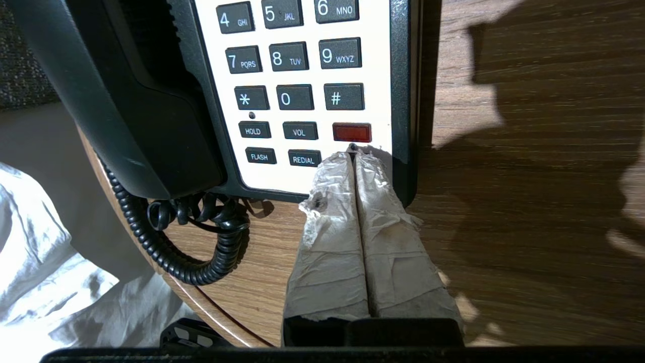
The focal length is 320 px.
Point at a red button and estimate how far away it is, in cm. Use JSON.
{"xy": [351, 132], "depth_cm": 11.9}
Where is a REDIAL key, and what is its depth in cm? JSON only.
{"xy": [304, 160], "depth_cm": 13.4}
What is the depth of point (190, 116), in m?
0.14
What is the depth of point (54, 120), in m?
0.47
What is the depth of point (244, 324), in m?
0.25
